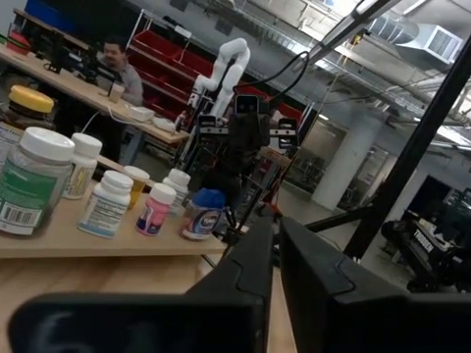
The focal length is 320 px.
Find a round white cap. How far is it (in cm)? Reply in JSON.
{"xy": [162, 192], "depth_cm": 48.8}
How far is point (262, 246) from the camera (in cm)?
8.1
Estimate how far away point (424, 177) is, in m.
4.468
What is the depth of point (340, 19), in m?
3.383
